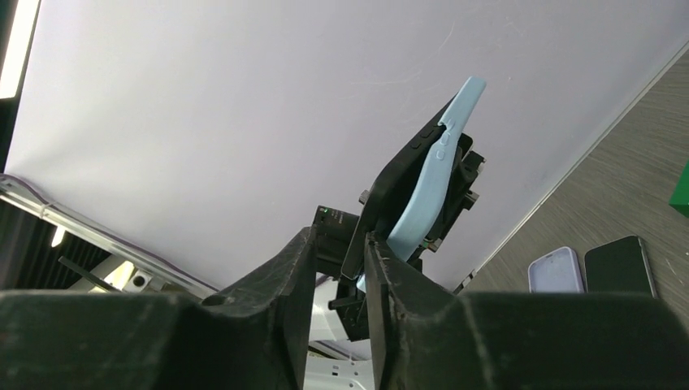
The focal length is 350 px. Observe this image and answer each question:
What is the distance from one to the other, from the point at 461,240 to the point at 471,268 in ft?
0.239

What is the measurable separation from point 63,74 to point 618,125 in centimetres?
98.3

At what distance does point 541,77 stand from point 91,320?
723 millimetres

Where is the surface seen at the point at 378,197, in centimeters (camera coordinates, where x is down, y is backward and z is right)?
(0.0, -15.2, 1.4)

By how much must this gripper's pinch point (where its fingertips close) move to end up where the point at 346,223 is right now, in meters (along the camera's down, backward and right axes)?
(0.011, -0.222, 0.003)

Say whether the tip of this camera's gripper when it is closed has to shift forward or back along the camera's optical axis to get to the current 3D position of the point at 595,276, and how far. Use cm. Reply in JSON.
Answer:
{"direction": "forward", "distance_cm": 29.4}

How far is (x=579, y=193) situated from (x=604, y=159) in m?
0.064

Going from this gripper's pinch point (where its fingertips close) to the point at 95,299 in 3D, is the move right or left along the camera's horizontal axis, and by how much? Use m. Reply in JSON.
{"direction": "left", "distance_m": 0.022}

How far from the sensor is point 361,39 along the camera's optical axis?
0.608 metres

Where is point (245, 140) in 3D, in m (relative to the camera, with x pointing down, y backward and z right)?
(-0.108, -0.689, -0.198)

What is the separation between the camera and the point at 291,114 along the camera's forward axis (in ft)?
2.180

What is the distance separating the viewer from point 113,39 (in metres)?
0.628

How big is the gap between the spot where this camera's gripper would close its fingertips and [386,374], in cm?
7.8

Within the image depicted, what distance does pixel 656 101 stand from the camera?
1.686 ft

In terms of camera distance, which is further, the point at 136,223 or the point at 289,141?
the point at 136,223

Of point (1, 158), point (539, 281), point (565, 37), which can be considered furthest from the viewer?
point (1, 158)

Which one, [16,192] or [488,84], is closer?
[488,84]

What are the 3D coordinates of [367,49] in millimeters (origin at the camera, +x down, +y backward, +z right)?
(-257, -613, 37)

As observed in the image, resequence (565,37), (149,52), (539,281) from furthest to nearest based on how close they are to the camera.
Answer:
(149,52) → (565,37) → (539,281)

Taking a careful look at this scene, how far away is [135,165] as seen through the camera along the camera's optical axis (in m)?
0.724

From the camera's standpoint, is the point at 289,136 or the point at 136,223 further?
the point at 136,223

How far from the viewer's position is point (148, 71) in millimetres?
648

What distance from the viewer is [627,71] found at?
601mm

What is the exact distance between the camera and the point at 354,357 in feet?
2.802

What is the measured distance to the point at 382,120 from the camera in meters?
0.660

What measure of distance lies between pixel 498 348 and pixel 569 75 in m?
0.726

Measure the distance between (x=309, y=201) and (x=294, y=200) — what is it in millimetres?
31
